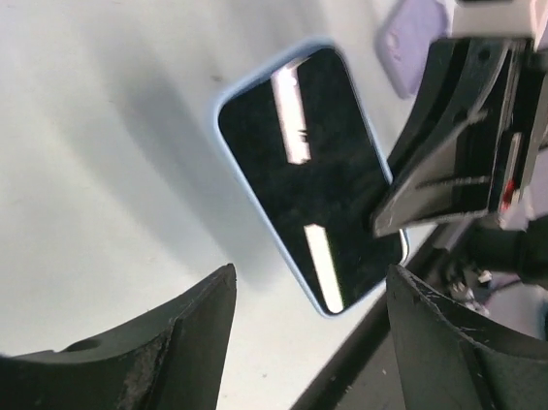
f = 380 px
The left/right gap between the gripper fingers and the phone near (296, 133) measures 6 mm to the left.
The z-distance from the camera to the phone near (296, 133) is 185 mm.
Compared with the jaws, the purple case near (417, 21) is off to the right.
